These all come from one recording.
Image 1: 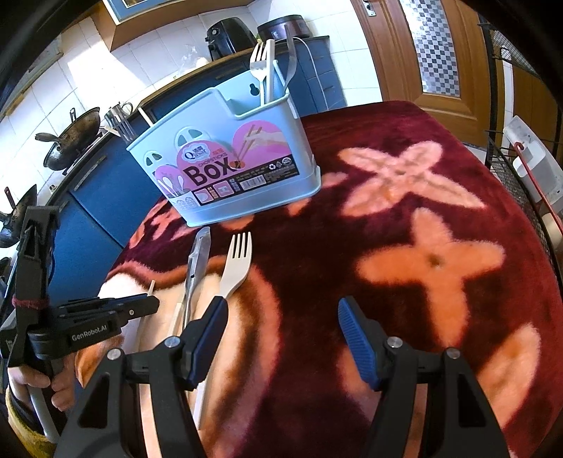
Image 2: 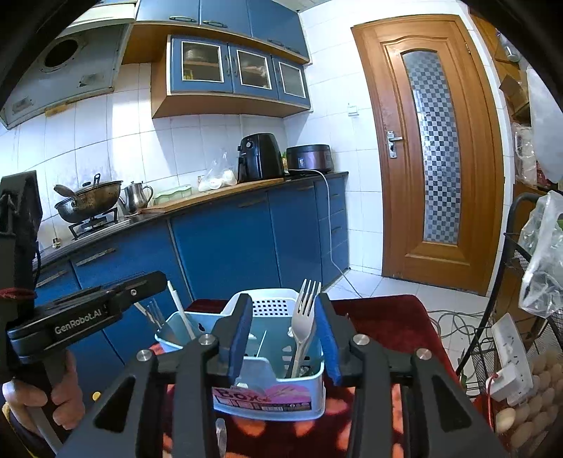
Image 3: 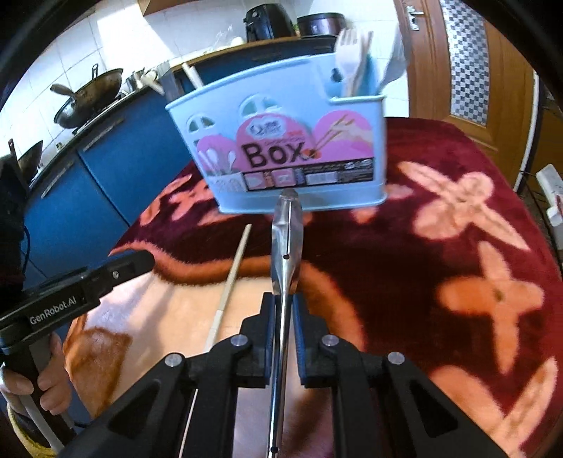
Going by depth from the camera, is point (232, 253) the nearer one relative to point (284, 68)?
Nope
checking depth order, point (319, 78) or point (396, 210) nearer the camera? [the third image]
Point (319, 78) is closer to the camera.
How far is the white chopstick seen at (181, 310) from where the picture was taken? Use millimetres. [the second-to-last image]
That's 252 millimetres.
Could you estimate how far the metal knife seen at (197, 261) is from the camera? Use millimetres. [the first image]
Roughly 201 millimetres.
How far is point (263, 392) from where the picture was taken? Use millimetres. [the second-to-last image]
193 millimetres.
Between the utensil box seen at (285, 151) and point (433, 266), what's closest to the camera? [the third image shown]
Point (433, 266) is in front.
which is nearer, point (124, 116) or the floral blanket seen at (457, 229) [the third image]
It's the floral blanket seen at (457, 229).
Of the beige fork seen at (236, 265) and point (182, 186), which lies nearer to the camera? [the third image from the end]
The beige fork seen at (236, 265) is nearer.
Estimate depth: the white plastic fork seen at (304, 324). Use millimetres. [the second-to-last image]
The camera is 212 millimetres from the white plastic fork seen at (304, 324).
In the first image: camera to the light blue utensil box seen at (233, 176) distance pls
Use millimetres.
Roughly 208 millimetres from the viewpoint.
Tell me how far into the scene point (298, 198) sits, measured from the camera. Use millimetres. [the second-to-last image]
The camera is 1137 millimetres from point (298, 198).
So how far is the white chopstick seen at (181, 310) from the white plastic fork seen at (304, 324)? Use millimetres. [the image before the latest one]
roughly 161 millimetres
